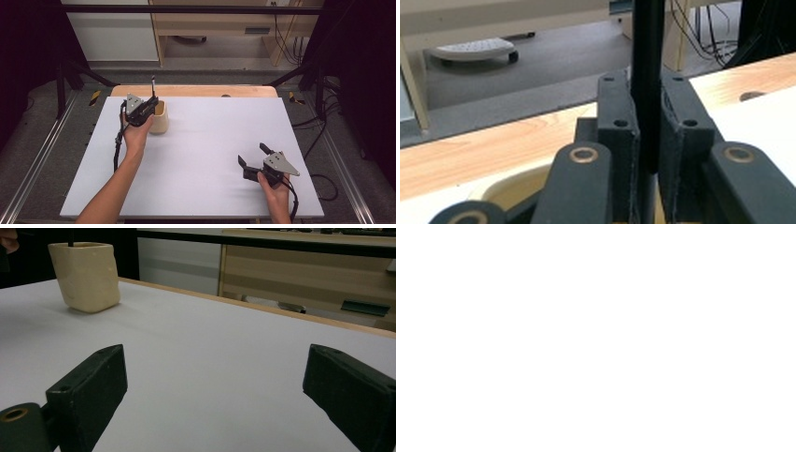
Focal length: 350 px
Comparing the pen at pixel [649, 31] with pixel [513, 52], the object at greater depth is pixel [513, 52].
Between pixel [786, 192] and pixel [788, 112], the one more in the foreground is pixel [786, 192].
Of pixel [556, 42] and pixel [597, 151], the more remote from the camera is pixel [556, 42].
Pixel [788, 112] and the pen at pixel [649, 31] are 34.3 cm apart.
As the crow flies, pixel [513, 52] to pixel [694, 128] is 187.1 cm.
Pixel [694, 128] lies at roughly 7.7 cm from the camera.
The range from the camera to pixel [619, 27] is 229.9 cm.
